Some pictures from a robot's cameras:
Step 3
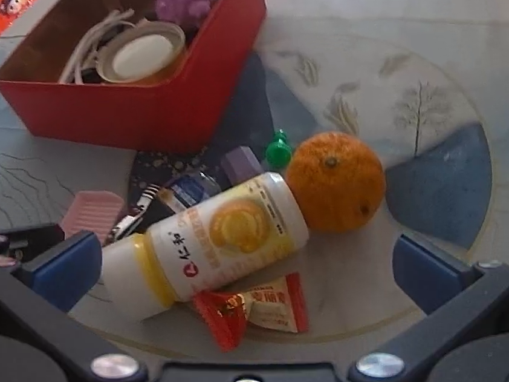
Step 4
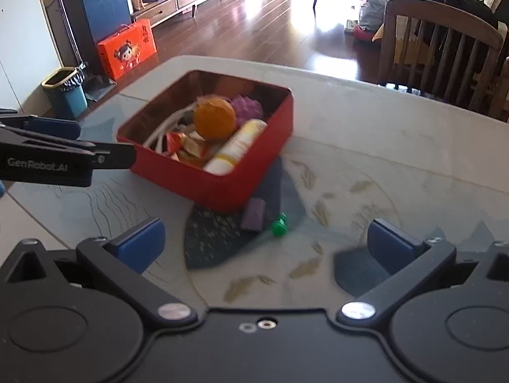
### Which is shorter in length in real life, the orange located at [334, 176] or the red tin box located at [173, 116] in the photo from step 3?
The orange

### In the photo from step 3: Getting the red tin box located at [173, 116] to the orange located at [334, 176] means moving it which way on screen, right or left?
Right

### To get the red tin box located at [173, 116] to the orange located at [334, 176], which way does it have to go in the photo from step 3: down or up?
Down

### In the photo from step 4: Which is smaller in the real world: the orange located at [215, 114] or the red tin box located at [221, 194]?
The orange

